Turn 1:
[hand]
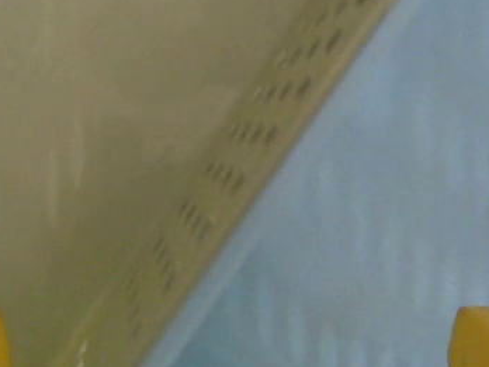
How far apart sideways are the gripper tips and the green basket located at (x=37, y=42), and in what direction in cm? 6.9 cm left
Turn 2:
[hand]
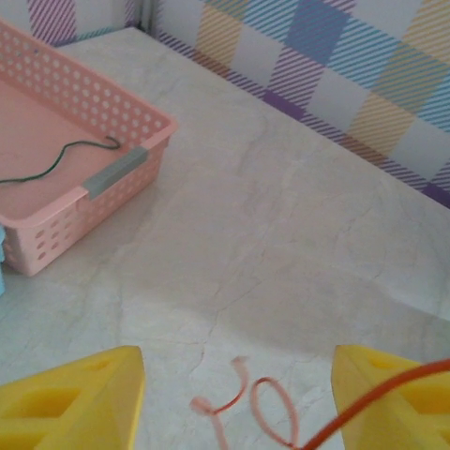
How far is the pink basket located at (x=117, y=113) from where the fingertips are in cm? 39.8 cm
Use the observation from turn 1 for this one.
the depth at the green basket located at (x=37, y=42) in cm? 20.1 cm
